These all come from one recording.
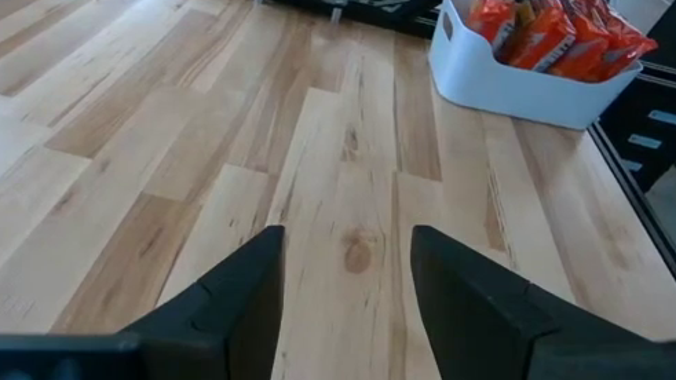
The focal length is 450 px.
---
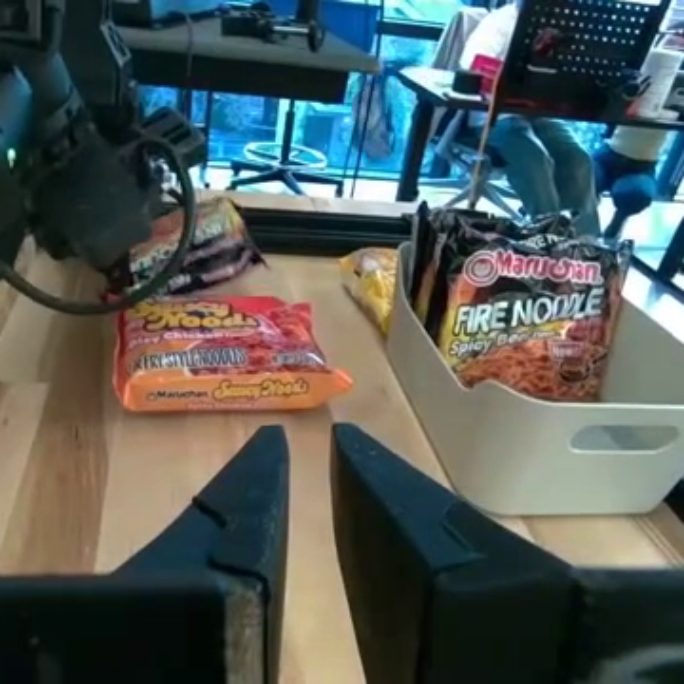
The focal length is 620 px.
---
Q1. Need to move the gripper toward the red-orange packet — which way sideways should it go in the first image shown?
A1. right

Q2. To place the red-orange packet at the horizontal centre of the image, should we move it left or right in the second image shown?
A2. right

